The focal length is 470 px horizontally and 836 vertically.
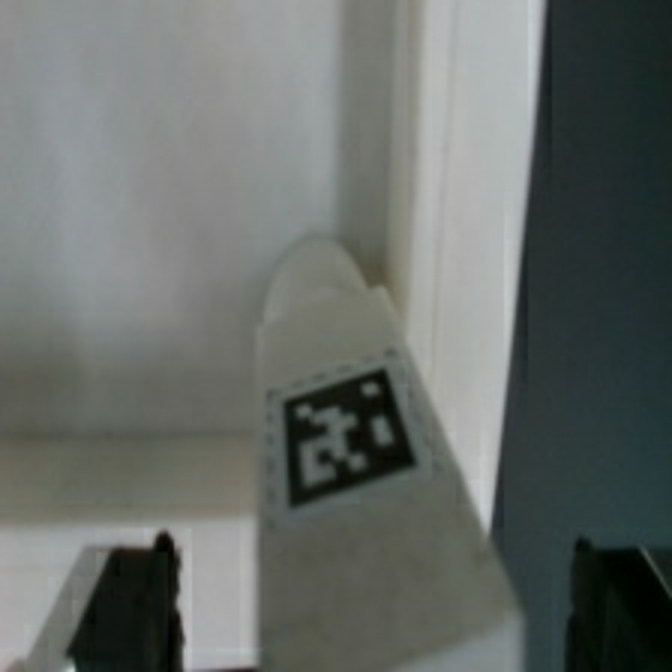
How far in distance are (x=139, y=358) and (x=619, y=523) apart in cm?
17.1

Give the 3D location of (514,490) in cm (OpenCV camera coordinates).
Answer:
(6.1, 3.2, 16.8)

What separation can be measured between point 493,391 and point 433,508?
0.219 feet

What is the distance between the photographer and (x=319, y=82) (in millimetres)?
131

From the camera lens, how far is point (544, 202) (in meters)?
0.148

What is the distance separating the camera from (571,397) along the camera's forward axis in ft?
0.537

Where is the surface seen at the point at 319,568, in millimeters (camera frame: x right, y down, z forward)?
(-3, 18, 63)

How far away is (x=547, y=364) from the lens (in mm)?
160

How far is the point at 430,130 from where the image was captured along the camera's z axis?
11.1 cm

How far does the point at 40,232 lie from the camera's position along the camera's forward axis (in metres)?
0.128

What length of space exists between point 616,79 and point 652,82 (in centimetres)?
1.2

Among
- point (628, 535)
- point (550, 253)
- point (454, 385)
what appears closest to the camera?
point (454, 385)

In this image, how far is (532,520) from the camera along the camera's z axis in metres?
0.172

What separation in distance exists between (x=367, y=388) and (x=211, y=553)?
62mm

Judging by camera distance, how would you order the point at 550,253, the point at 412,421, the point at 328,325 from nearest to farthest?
1. the point at 412,421
2. the point at 328,325
3. the point at 550,253

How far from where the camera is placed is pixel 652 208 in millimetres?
154

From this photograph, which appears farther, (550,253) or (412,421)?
(550,253)

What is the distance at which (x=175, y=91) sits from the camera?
0.413 ft

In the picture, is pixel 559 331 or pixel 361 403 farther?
pixel 559 331

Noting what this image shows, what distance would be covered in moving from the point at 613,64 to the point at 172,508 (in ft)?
0.478

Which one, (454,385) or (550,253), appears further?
(550,253)

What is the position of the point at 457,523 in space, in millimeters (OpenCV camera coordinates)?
(16, 15, 65)

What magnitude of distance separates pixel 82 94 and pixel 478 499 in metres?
0.123
